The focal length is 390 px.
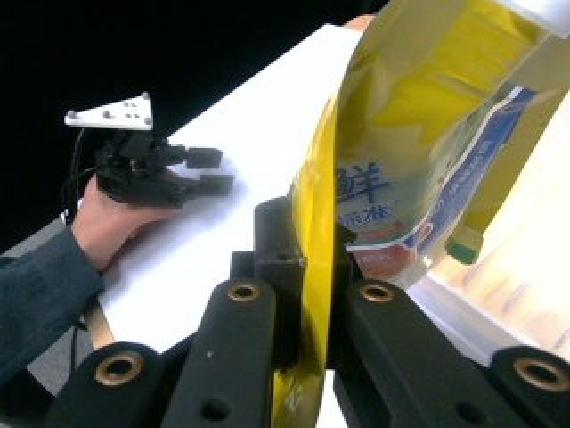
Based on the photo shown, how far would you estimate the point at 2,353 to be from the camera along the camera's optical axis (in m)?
0.349

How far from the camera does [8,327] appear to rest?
1.140 ft

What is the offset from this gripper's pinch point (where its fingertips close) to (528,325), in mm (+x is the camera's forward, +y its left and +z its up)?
(168, -168, -70)

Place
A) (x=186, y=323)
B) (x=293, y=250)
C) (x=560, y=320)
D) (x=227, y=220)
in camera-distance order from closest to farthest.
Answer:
(x=293, y=250) < (x=560, y=320) < (x=186, y=323) < (x=227, y=220)

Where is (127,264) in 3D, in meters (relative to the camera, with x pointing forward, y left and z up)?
(0.418, 0.176, -0.057)

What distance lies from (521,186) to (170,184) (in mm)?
312

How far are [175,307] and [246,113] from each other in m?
0.291

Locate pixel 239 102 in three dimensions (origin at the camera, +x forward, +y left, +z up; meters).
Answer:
(0.557, 0.067, 0.161)

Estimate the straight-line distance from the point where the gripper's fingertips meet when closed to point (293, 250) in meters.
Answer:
0.028

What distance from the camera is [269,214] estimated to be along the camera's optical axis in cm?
10.2

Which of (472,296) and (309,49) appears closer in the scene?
(472,296)

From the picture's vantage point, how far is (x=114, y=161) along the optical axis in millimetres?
355

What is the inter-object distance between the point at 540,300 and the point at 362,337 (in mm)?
280

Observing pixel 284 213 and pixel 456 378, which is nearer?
pixel 456 378

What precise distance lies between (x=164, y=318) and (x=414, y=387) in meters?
0.342

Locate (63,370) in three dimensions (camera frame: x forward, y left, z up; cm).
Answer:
(116.9, 70.7, -49.8)

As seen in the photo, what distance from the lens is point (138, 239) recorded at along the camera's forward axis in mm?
437

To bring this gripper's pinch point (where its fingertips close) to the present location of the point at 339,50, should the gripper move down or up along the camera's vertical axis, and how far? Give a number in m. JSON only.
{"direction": "up", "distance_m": 0.241}

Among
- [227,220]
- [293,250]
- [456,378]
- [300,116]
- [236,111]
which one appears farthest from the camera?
[236,111]

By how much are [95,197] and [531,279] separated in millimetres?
387

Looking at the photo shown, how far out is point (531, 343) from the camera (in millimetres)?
273

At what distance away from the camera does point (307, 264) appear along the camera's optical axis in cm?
8.1

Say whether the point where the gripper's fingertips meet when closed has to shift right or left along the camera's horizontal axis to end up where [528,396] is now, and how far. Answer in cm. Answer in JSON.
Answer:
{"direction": "right", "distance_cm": 3.4}

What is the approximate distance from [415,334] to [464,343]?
0.825 ft

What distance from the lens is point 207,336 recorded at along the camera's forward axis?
6.0 cm

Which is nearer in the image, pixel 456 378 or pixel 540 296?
pixel 456 378

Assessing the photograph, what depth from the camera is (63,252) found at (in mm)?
364
